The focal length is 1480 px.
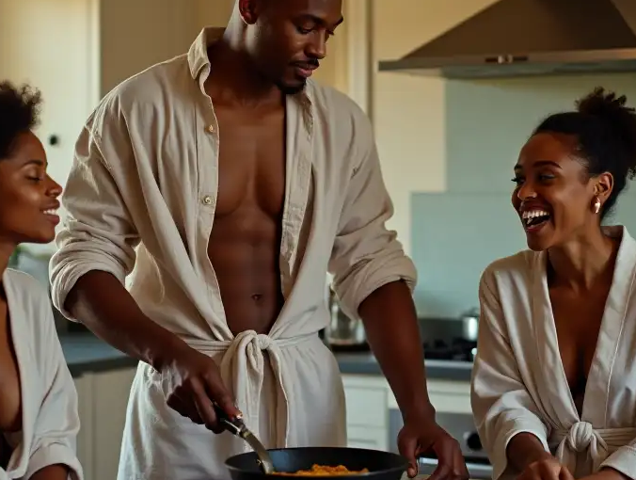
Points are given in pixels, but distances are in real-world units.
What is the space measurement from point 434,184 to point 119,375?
3.91 feet

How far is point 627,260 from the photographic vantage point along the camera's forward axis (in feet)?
8.59

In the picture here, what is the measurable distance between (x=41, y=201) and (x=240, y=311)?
1.55ft

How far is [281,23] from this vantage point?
2.55 meters

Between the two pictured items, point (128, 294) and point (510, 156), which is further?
point (510, 156)

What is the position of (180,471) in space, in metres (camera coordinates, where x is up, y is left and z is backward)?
(-0.41, 0.24, -2.63)

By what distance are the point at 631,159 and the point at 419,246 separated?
204 centimetres

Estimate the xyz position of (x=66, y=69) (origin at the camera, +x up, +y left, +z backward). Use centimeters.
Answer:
(57, 84, -490)

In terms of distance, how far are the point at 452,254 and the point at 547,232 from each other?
2167 mm

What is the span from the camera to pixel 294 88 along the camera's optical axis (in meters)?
2.64

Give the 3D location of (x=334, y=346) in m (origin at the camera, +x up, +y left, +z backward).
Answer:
(-0.33, -0.05, -4.65)

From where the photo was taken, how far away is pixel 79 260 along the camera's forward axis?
2.60 meters

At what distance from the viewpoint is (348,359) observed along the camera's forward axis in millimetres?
4455

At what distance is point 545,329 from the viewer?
103 inches

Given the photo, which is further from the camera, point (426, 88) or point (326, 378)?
point (426, 88)

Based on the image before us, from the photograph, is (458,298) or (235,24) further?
(458,298)

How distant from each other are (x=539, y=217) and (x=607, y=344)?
0.27 metres

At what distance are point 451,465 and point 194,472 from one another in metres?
0.49

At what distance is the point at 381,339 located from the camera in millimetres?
2776

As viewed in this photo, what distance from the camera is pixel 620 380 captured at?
2.54 meters

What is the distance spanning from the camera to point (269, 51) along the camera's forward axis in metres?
2.59
